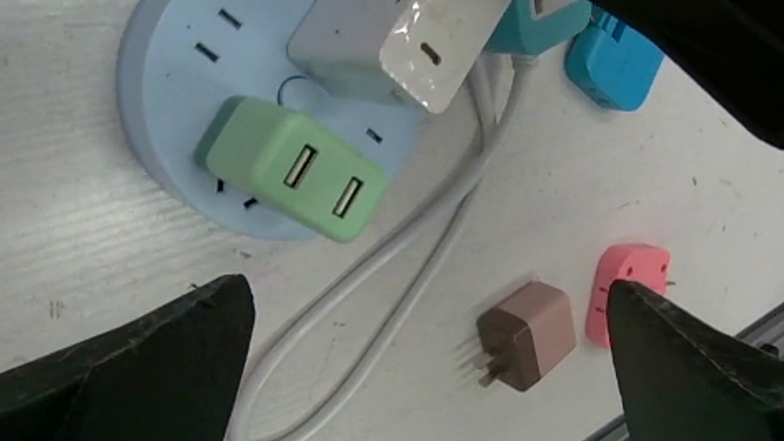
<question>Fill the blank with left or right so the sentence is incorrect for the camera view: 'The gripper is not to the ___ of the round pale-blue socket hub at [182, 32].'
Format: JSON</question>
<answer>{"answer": "right"}</answer>
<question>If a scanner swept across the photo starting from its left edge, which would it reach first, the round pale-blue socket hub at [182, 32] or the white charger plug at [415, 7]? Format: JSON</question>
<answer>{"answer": "the round pale-blue socket hub"}</answer>
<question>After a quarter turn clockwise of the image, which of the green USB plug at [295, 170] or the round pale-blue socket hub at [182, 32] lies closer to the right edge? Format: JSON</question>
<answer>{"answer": "the round pale-blue socket hub"}</answer>
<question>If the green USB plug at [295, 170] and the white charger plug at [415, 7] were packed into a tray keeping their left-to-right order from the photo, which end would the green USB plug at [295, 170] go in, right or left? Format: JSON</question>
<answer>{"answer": "left"}</answer>
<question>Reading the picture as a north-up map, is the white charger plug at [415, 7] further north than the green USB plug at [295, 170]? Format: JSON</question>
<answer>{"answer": "yes"}</answer>
